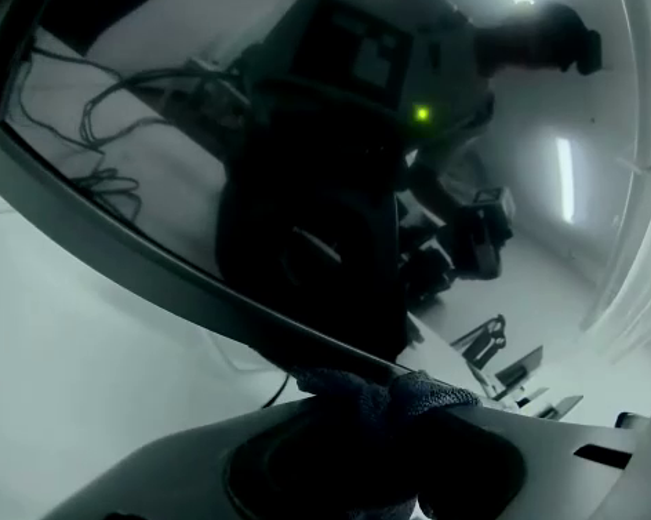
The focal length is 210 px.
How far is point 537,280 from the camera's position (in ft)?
2.484

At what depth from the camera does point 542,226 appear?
1.970 ft

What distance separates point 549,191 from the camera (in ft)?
1.715

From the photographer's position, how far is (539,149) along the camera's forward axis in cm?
44.4

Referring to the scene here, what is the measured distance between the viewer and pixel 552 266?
0.730 meters

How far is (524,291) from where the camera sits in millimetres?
776

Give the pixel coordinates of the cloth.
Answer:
[396, 392]

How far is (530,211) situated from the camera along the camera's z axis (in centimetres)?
55.8

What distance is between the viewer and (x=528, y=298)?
0.813m
